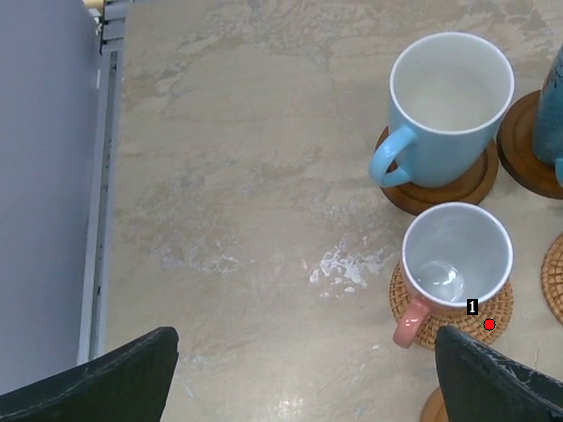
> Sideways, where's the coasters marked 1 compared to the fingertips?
138 mm to the right.
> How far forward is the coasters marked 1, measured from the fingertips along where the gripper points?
112 mm.
